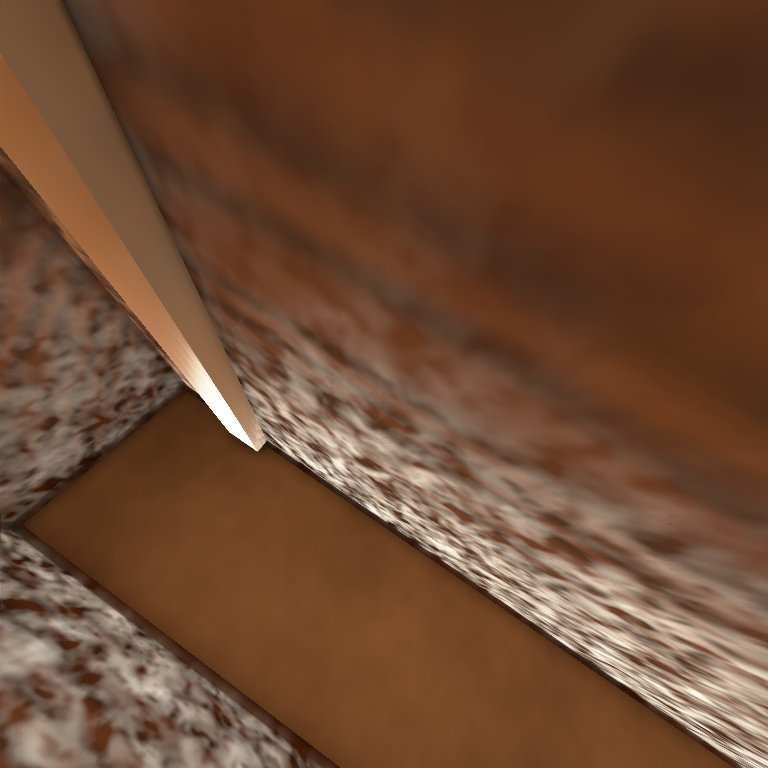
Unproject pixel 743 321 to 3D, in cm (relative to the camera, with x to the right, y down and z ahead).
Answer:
(9.9, -1.7, 7.6)

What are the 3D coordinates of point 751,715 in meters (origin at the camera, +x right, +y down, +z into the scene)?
(0.410, 0.370, 0.307)

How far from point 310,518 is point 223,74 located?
640mm

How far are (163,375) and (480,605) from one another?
32.82 inches

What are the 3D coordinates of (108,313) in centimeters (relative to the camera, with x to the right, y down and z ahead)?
(-42.0, -10.8, 42.0)

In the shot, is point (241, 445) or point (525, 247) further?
point (241, 445)

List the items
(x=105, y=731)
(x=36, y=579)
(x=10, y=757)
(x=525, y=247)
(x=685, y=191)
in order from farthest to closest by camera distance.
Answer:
1. (x=36, y=579)
2. (x=105, y=731)
3. (x=10, y=757)
4. (x=525, y=247)
5. (x=685, y=191)

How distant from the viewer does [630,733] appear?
0.55 m

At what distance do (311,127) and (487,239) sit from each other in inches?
2.88

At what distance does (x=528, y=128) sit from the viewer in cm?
7.0

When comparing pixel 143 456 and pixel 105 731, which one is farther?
pixel 143 456

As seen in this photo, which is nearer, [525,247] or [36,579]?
[525,247]

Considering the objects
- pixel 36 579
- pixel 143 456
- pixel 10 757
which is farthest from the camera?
pixel 143 456

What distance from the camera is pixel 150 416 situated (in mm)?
607

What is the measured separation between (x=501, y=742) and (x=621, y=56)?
0.85 meters

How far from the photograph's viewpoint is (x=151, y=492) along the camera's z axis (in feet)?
1.79

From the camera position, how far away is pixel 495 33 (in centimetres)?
6.2

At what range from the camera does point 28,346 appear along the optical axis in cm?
35.8

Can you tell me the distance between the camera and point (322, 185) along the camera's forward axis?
0.361 ft

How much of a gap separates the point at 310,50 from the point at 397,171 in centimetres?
3.9

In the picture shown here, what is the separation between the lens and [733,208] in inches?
2.48

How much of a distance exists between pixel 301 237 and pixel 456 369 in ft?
0.34

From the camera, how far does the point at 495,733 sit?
1.642ft
